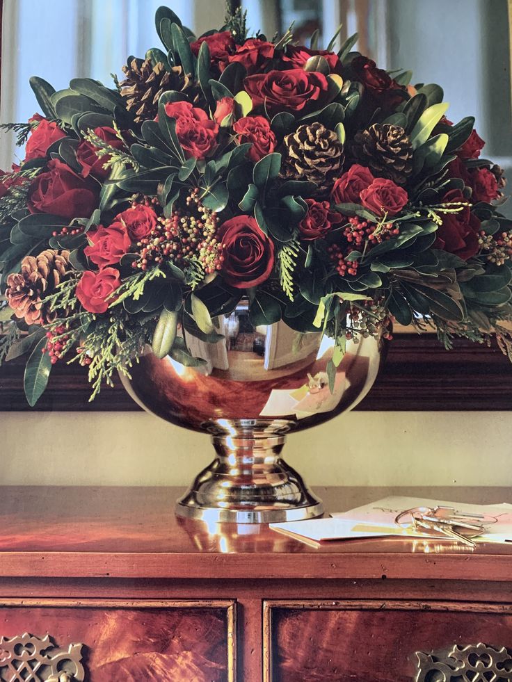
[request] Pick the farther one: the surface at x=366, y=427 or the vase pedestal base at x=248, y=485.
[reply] Farther: the surface at x=366, y=427
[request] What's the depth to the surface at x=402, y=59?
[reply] Looks like 43.3 in.
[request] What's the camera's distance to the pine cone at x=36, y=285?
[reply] About 32.3 in from the camera.
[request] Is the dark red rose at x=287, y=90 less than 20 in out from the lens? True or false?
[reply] false
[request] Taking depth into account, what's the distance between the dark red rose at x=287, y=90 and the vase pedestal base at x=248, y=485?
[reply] Roughly 13.6 in.
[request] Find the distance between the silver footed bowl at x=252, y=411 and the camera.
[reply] I'd estimate 33.9 in.
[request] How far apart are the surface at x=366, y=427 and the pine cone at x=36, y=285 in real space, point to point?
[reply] It comes to 17.5 in.
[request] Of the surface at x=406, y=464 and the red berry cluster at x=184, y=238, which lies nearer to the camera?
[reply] The nearer one is the red berry cluster at x=184, y=238.
